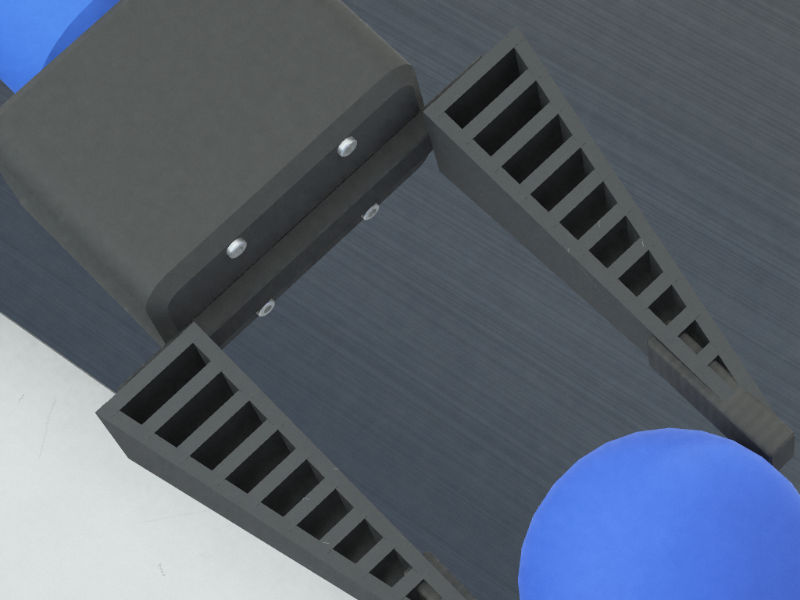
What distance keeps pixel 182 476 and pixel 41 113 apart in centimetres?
8.9

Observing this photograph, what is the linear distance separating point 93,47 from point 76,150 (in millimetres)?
26

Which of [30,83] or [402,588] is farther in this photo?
[30,83]

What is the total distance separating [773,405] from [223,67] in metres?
0.677

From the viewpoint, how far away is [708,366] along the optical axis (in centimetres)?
60.0

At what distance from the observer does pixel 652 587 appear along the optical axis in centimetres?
56.0

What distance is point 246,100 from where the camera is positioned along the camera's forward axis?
618mm

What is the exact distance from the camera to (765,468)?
1.910ft

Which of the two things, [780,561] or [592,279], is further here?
[592,279]

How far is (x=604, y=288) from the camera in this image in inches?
23.92

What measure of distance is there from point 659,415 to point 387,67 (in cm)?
72.3

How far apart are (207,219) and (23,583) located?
492 mm

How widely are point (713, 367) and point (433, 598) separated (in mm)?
79

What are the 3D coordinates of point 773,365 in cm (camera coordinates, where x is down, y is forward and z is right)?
(2.9, 124.1, 16.9)

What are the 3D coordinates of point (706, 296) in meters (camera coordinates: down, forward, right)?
(-0.002, 1.248, 0.139)

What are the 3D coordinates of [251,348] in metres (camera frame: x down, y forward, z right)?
(0.027, 1.555, -0.084)

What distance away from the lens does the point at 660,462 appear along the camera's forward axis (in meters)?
0.574

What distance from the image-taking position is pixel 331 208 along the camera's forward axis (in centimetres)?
62.8

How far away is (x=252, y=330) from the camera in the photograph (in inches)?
60.75

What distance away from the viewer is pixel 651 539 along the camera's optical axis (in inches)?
22.15
